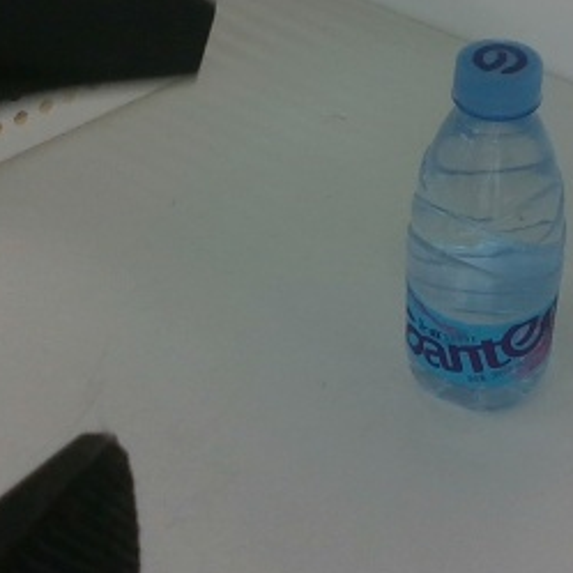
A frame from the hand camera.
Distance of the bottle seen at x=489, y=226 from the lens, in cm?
36.9 cm

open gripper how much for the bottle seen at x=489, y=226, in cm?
5.7 cm

